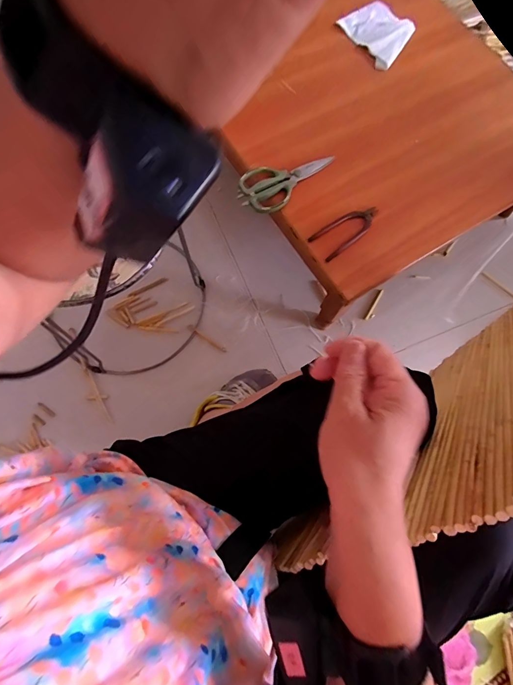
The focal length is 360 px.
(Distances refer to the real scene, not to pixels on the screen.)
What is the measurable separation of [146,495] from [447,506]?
25.0 centimetres

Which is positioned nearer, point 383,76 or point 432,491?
point 432,491

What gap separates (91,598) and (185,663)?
0.246 feet

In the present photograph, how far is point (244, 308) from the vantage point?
0.85 m

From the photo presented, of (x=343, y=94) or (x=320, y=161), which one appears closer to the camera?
(x=320, y=161)

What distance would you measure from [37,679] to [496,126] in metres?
1.05

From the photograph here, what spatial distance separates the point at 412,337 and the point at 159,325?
594 mm

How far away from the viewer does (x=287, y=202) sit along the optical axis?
667 millimetres

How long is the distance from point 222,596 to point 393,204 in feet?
2.26

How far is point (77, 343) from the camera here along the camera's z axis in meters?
0.21

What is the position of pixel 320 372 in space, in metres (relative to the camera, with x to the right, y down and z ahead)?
(0.048, 0.022, 0.268)

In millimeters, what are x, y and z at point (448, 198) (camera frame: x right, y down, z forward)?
(382, -285, 704)

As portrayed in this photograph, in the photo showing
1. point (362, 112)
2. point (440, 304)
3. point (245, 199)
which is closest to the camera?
point (245, 199)

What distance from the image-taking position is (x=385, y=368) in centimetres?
23.3

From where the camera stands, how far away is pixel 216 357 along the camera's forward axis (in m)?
0.82

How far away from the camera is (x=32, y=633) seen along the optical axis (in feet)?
0.55

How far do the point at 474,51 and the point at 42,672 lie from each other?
3.977 feet

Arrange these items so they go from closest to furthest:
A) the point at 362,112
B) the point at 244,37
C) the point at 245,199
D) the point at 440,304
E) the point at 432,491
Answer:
the point at 244,37
the point at 432,491
the point at 245,199
the point at 362,112
the point at 440,304

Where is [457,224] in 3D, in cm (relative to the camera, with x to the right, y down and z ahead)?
(38.5, -22.6, 67.8)

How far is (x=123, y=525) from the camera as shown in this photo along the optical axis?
265 mm

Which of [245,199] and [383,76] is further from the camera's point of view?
[383,76]

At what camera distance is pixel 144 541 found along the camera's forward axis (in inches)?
10.66

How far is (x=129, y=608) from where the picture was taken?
21.9 centimetres
